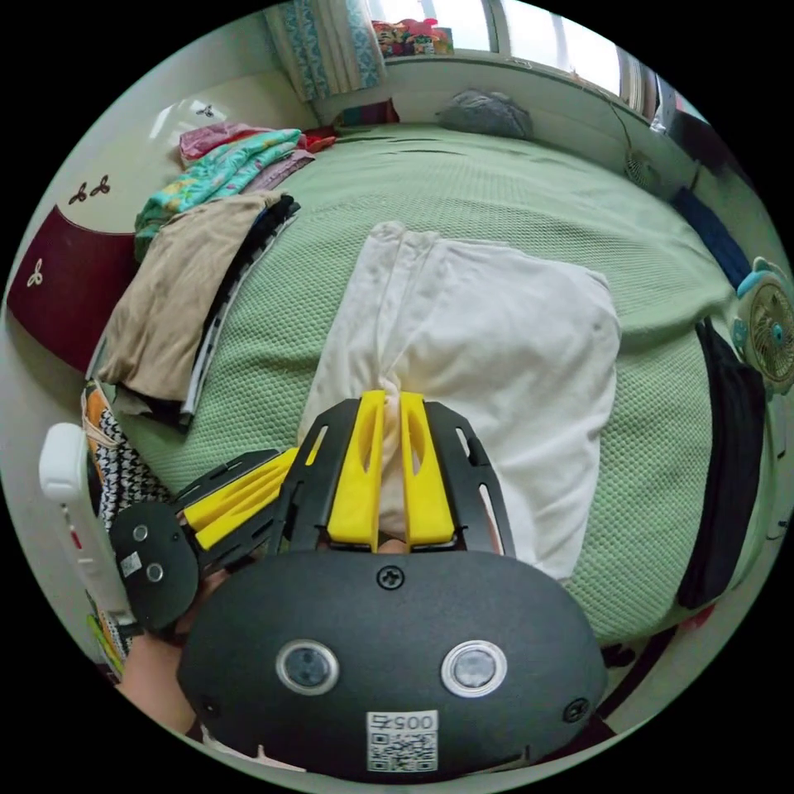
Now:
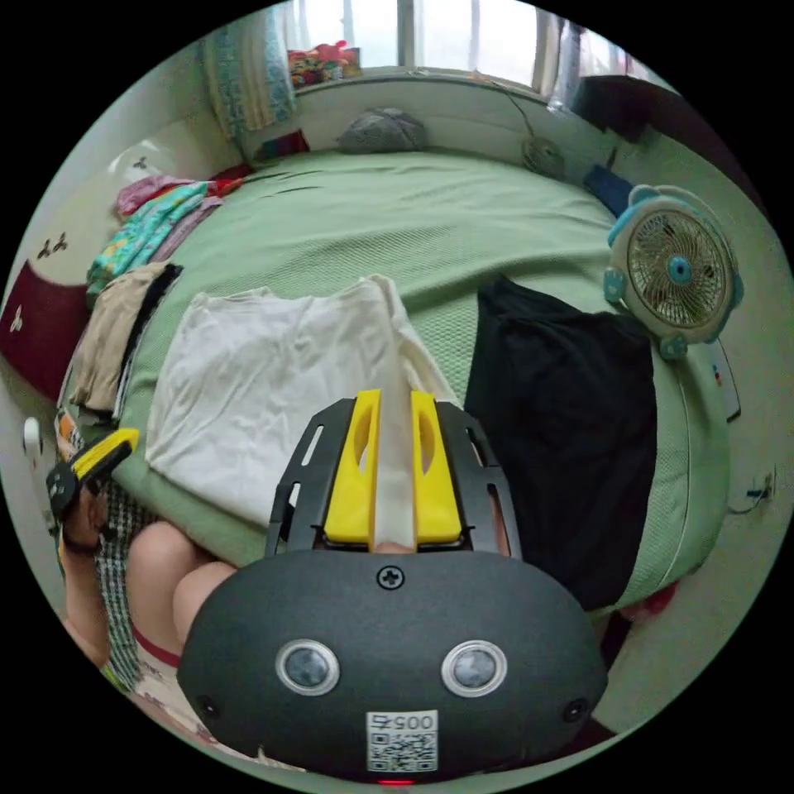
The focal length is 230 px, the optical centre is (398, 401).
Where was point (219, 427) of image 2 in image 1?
[513, 463]
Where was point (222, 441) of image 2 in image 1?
[523, 487]
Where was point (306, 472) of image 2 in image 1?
on the gripper
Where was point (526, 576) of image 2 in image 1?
on the gripper
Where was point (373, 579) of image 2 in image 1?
on the gripper
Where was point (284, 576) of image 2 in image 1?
on the gripper
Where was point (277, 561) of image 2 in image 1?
on the gripper
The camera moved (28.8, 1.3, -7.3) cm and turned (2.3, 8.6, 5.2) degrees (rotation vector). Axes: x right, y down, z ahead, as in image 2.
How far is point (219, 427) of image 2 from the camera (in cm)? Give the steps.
Same point in image 1: (513, 463)
Lens distortion: too large to triangulate
Depth ≈ 23.6 cm
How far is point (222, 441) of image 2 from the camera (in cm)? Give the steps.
Same point in image 1: (523, 487)
Lens distortion: too large to triangulate
Depth ≈ 22.9 cm
